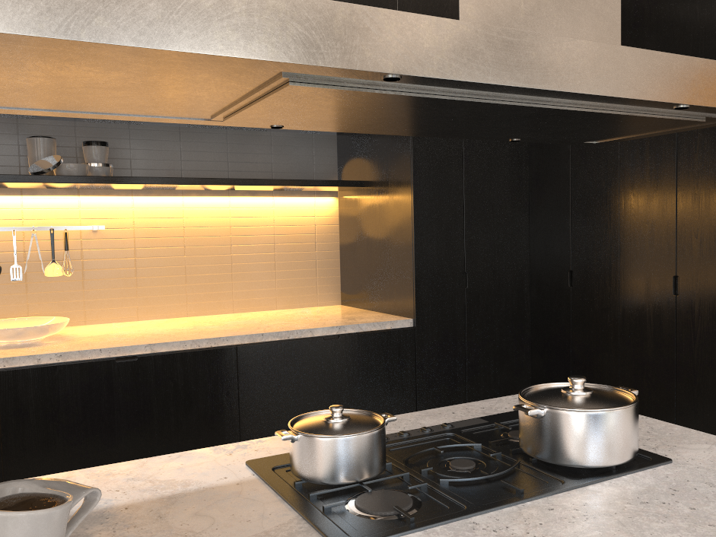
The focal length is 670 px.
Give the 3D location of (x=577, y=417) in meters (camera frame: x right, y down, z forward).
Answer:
(0.46, 0.31, 1.39)

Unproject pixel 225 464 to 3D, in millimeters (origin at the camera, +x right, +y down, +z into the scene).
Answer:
(-302, 448, 1544)

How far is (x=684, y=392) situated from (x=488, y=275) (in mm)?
1322

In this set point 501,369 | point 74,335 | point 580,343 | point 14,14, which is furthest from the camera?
point 501,369

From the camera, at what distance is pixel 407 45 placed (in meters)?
0.99

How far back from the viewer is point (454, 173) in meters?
4.09

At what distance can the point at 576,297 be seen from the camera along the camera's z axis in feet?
13.2

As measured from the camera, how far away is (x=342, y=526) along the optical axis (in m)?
1.19

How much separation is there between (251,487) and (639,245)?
2.88 metres

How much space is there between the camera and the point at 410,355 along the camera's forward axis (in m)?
4.00

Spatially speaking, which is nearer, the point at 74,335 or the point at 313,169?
the point at 74,335

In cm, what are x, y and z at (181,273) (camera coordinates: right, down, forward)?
(-114, 3, 437)

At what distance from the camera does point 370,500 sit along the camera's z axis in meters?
1.29

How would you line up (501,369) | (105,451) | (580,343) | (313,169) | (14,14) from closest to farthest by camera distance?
(14,14)
(105,451)
(580,343)
(501,369)
(313,169)

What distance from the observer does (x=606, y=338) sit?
3846 mm

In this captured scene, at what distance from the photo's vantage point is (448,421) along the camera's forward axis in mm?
1843

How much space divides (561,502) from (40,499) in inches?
36.2

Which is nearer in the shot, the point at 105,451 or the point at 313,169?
the point at 105,451

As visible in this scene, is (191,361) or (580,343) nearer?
(191,361)

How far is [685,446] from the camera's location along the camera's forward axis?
1.57m

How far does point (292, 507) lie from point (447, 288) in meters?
2.92

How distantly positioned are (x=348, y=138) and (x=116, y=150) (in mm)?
1511

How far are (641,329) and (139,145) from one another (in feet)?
10.3
